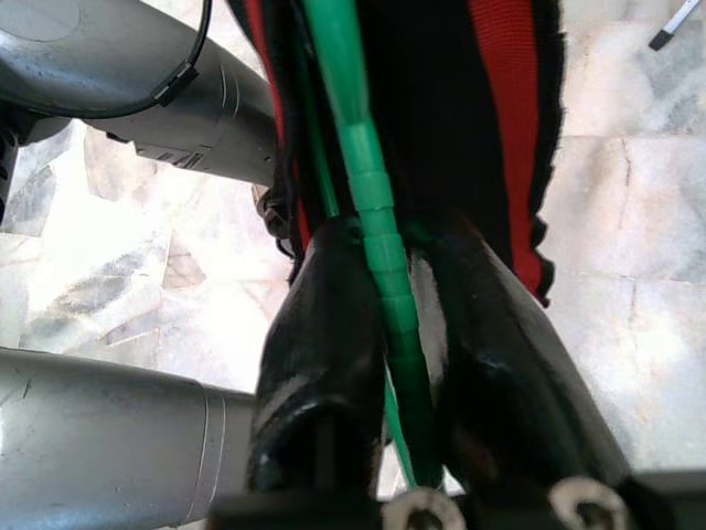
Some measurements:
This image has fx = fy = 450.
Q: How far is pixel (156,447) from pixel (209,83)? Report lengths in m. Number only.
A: 0.219
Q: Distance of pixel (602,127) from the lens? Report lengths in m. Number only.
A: 0.865
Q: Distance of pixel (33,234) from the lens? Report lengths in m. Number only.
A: 1.079
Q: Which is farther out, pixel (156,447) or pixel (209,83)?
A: pixel (209,83)
